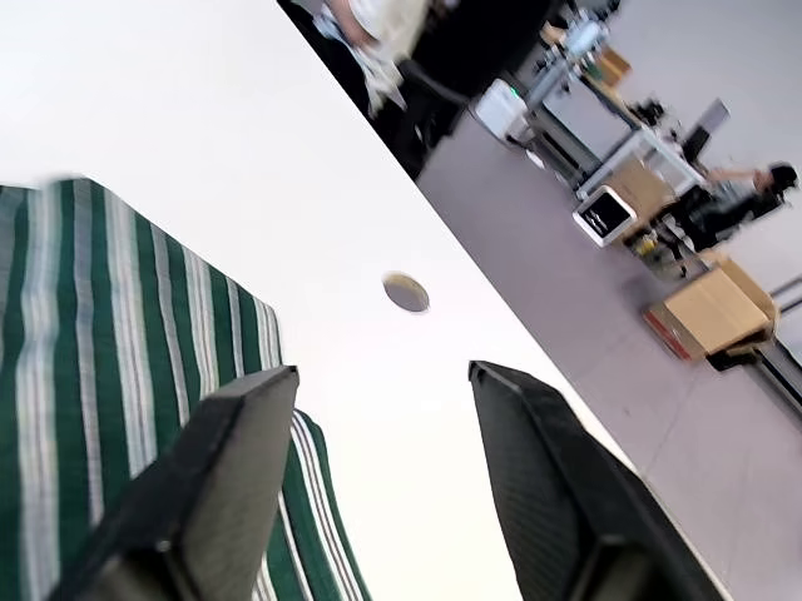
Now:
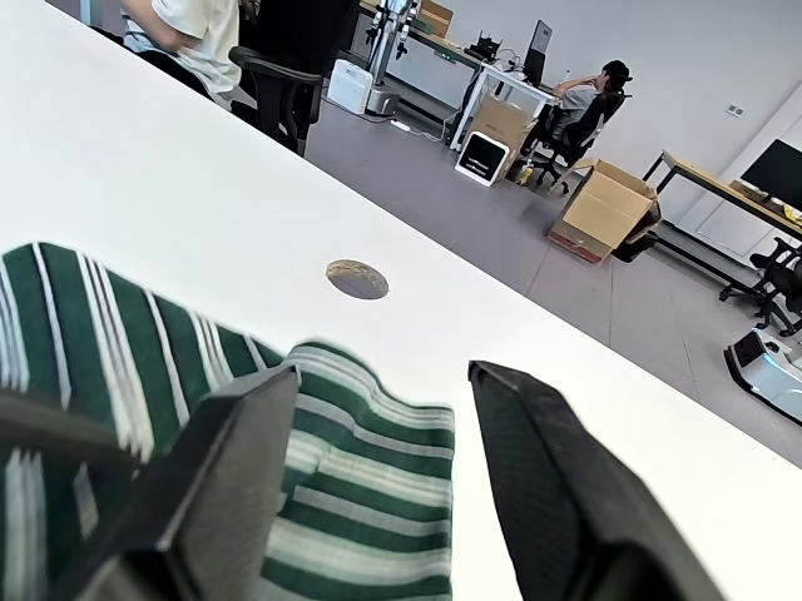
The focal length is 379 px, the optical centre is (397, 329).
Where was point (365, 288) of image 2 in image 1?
[410, 301]
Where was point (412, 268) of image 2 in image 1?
[457, 299]
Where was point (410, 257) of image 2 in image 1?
[460, 289]
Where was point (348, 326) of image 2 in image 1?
[383, 325]
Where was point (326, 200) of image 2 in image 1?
[413, 220]
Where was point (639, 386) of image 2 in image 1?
hidden
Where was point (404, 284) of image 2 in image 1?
[443, 309]
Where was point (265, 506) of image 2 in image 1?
on the gripper
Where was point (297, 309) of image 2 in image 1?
[351, 298]
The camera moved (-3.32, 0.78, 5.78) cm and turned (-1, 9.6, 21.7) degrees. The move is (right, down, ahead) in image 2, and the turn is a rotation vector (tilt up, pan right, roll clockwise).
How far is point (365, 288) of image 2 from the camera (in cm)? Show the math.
In image 1: (410, 301)
Lens distortion: small
Without the rotation = (410, 301) rotated by (1, -9.6, -21.7) degrees = (335, 303)
Parallax in x = 335 − 365 = -30 px
Pixels from centre = 335 − 397 = -62 px
Depth = (focal length × move right − pixels from centre × move ahead) ÷ parallax = (379 × (-3.32) − (-62) × 5.78) ÷ (-30) = (-1258.28 − (-358.36)) ÷ (-30) = -899.92 ÷ (-30) = 30.0 cm
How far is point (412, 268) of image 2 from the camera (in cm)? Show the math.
In image 1: (457, 299)
Lens distortion: small
Without the rotation = (457, 299) rotated by (1, -9.6, -21.7) degrees = (378, 285)
Parallax in x = 378 − 412 = -34 px
Pixels from centre = 378 − 397 = -19 px
Depth = (focal length × move right − pixels from centre × move ahead) ÷ parallax = (379 × (-3.32) − (-19) × 5.78) ÷ (-34) = (-1258.28 − (-109.82)) ÷ (-34) = -1148.46 ÷ (-34) = 33.8 cm
